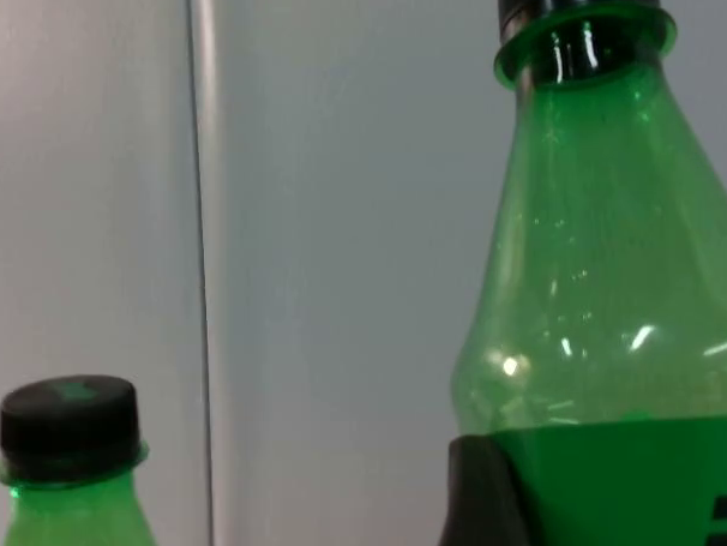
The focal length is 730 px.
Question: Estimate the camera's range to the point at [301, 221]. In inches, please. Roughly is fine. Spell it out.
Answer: fourteen inches

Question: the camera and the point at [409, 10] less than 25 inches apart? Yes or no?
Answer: yes

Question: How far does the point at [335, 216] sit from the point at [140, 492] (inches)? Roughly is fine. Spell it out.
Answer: eight inches

